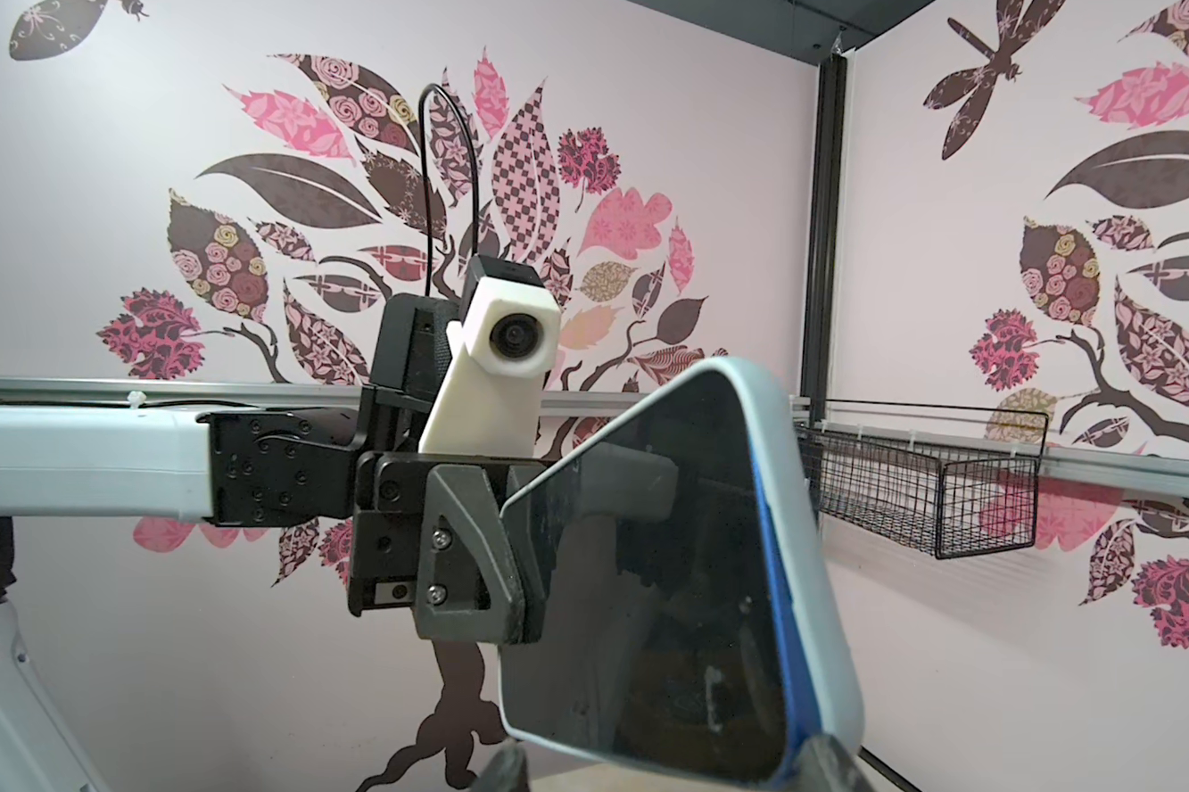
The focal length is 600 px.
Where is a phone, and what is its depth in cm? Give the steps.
Location: (680, 665)
Opposite edges: (612, 422), (699, 777)
Size in pixels = sqrt((699 - 612)^2 + (777 - 422)^2) = 366 px
Actual size ≈ 7.4 cm
Distance = focal length * actual size / size in pixels = 600 * 7.4 / 366 = 12.1 cm
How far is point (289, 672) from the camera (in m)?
0.69
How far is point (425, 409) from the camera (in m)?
0.32
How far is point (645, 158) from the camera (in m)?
0.82
